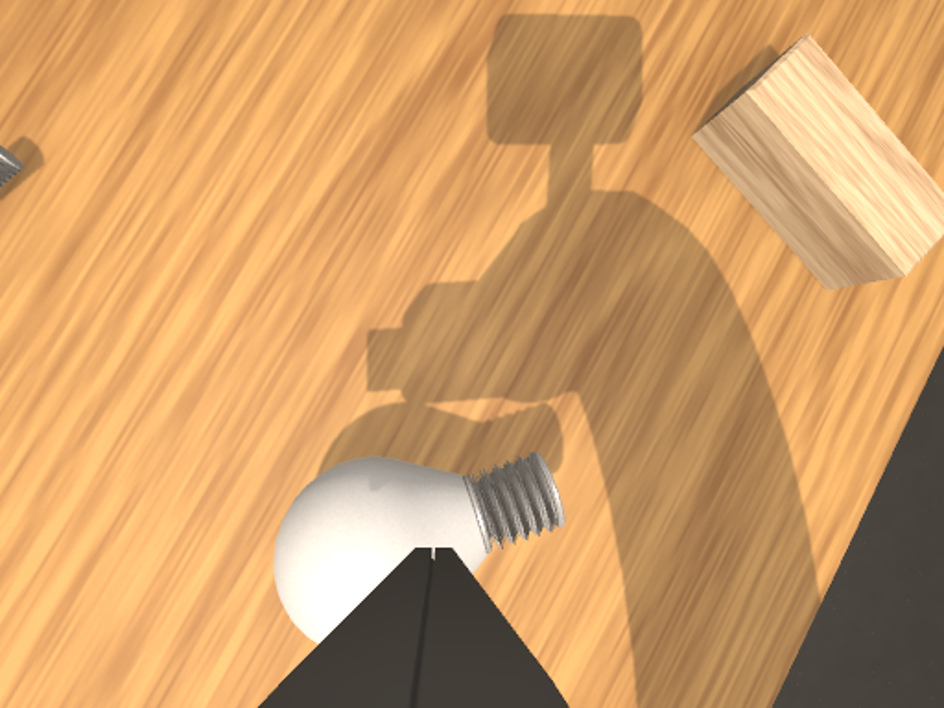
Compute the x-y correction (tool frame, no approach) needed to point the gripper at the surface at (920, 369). Right by 195 mm, then up by 10 mm
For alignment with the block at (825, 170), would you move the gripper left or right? Right
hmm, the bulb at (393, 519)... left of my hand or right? Left
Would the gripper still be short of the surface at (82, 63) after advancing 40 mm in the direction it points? Yes
